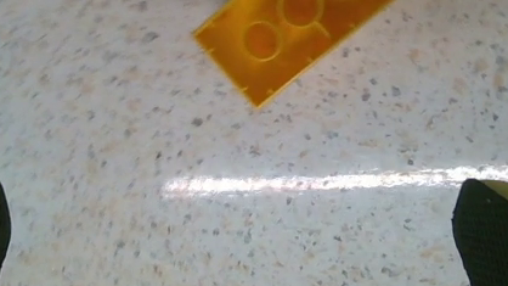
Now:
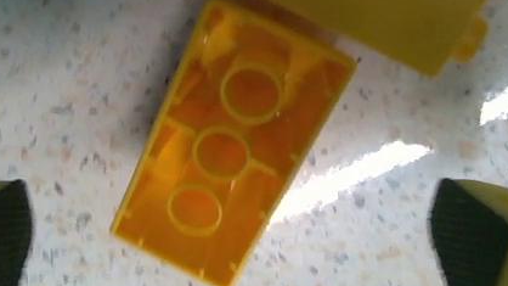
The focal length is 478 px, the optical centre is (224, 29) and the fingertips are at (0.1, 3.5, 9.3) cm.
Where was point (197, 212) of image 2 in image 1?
[260, 44]
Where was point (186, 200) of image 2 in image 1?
[256, 32]
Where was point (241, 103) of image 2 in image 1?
out of view
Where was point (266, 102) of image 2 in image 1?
out of view
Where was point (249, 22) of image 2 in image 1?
out of view
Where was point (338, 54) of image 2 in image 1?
out of view
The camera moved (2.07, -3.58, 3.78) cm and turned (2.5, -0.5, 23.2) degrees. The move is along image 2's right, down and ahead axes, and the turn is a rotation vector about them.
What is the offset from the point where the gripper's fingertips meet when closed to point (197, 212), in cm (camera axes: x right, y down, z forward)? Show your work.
In image 1: (260, 44)
Lens distortion: small
With the camera's turn undone = (260, 44) rotated by (-2.5, 0.5, -23.2) degrees = (271, 48)
Disparity in y = 48 - 212 = -164 px
Pixels from centre = 48 - 29 = 19 px
Depth = (focal length * move down - pixels from centre * move ahead) / disparity = (478 * (-3.58) - 19 * 3.78) / (-164) = (-1711.24 - 71.82) / (-164) = -1783.06 / (-164) = 10.9 cm
Right of the camera = (x - centre x) * depth / focal length = (197 - 224) * 10.9 / 478 = -0.6 cm
Down from the camera = (y - centre y) * depth / focal length = (212 - 29) * 10.9 / 478 = 4.2 cm
From the fingertips = (right, down, depth) - fingertips = (-0.6, 4.2, 10.9) - (0.1, 3.5, 9.3) = (-0.7, 0.7, 1.6) cm
Would closing now pinch that exact spot? maybe
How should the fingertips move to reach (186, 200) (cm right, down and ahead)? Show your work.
In image 1: (256, 32)
Lens distortion: small
With the camera's turn undone = (256, 32) rotated by (-2.5, 0.5, -23.2) degrees = (263, 39)
Disparity in y = 39 - 200 = -161 px
Pixels from centre = 39 - 29 = 10 px
Depth = (focal length * move down - pixels from centre * move ahead) / disparity = (478 * (-3.58) - 10 * 3.78) / (-161) = (-1711.24 - 37.8) / (-161) = -1749.04 / (-161) = 10.9 cm
Right of the camera = (x - centre x) * depth / focal length = (186 - 224) * 10.9 / 478 = -0.9 cm
Down from the camera = (y - centre y) * depth / focal length = (200 - 29) * 10.9 / 478 = 3.9 cm
From the fingertips = (right, down, depth) - fingertips = (-0.9, 3.9, 10.9) - (0.1, 3.5, 9.3) = (-1.0, 0.4, 1.6) cm
Would closing now pinch that exact spot? maybe
